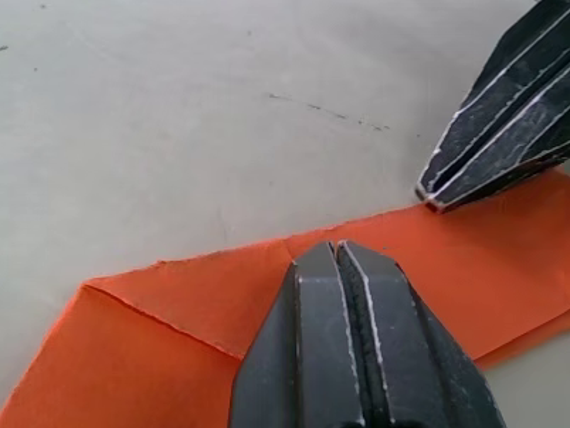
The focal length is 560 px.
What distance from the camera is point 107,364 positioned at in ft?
0.29

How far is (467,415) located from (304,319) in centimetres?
2.1

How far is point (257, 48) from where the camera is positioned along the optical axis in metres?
0.15

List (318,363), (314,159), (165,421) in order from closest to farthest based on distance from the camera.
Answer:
(318,363) < (165,421) < (314,159)

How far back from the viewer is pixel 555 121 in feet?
0.38

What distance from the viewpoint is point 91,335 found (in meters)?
0.09

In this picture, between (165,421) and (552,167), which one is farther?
(552,167)

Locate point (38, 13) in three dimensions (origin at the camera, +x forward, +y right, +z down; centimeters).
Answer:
(14.4, -6.3, -5.2)

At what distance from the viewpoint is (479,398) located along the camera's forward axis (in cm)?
6.2

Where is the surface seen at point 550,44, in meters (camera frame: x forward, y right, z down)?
(0.122, 0.058, -0.037)

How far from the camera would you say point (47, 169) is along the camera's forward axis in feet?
0.38

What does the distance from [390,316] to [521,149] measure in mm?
63

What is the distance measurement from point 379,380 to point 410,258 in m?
0.06

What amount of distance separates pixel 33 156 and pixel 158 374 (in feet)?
0.19

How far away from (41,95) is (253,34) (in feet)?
0.19

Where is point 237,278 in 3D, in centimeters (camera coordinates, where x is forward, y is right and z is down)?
(10.5, -0.9, 1.2)

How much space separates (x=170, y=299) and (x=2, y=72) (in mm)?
73

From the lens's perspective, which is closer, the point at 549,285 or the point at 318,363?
the point at 318,363

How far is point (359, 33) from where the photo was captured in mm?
159

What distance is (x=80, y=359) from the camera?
0.09m

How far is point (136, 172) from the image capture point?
118 millimetres

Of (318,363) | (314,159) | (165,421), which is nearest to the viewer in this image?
(318,363)
